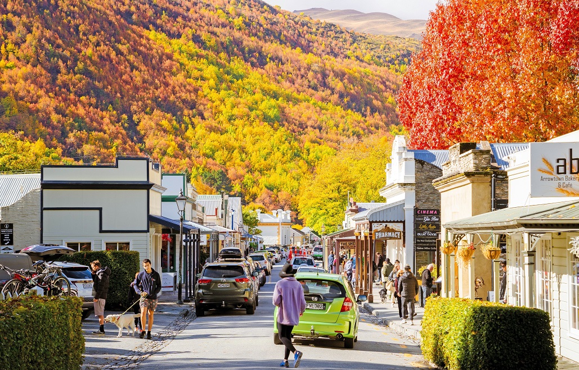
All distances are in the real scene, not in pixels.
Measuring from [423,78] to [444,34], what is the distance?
3.07 m

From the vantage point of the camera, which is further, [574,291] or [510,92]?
[510,92]

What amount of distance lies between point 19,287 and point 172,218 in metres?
28.4

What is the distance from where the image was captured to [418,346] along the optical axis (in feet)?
57.2

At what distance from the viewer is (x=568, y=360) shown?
14492mm

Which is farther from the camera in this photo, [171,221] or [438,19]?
[438,19]

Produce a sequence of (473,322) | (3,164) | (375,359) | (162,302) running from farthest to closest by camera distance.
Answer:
1. (3,164)
2. (162,302)
3. (375,359)
4. (473,322)

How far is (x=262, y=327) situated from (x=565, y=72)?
77.7ft

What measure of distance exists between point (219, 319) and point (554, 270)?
10.9m

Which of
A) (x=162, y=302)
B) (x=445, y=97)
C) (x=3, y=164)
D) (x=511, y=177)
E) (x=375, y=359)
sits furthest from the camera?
(x=3, y=164)

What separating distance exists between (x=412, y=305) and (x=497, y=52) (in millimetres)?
21952

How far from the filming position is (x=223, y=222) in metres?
79.2

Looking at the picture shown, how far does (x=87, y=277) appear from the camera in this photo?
68.4 ft

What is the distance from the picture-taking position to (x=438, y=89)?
145 ft

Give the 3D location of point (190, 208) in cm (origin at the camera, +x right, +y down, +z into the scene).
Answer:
(-708, 165, 5297)

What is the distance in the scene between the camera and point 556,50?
36531 millimetres

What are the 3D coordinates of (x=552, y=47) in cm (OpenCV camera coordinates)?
(1307, -683, 3684)

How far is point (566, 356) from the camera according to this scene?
1489 cm

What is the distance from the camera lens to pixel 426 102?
45.3m

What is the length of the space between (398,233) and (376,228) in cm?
97

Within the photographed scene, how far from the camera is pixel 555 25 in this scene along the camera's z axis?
120 feet

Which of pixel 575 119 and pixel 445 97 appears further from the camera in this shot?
pixel 445 97

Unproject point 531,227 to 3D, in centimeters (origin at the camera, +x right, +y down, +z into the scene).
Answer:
(400, 71, 1226)
